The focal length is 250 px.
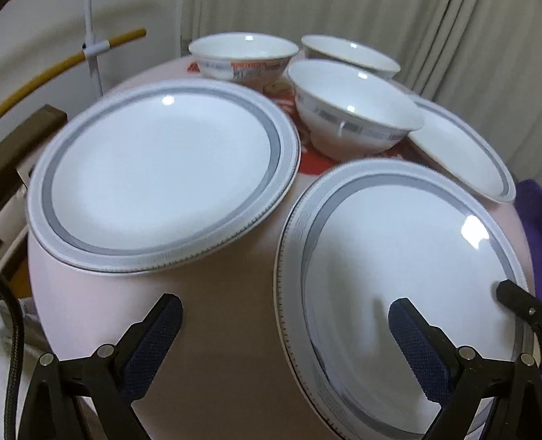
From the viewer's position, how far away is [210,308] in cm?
13.1

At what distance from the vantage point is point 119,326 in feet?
0.389

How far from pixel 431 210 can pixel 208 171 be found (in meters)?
0.174

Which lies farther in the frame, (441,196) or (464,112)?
(464,112)

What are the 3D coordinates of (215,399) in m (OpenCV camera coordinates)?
(-0.028, 0.086, 0.101)

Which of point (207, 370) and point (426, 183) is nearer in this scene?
point (207, 370)

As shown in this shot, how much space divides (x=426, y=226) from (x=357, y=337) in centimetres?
10.5

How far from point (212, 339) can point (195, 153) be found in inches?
5.39

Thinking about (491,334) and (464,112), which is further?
(464,112)

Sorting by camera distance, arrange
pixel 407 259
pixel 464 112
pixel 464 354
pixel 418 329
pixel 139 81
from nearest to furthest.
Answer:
pixel 464 354
pixel 418 329
pixel 407 259
pixel 139 81
pixel 464 112

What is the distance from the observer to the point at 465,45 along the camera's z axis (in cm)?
56.8

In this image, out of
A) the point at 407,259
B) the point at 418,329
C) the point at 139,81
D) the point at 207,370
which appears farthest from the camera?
the point at 139,81

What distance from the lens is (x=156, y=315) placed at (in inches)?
3.53

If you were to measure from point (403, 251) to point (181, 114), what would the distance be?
21.7cm

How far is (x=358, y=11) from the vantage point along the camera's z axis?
2.437 feet

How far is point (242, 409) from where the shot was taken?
3.93 inches

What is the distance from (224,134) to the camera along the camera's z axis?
20.6 centimetres

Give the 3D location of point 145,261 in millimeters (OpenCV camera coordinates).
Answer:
(-63, 21, 118)

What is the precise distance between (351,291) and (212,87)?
22.0cm

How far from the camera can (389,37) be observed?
0.756 meters

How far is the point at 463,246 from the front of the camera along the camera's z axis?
16.6 centimetres

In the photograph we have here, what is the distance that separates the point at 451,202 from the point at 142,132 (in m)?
0.273

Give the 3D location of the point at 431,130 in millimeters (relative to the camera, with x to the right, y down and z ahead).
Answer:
(201, -115, 268)
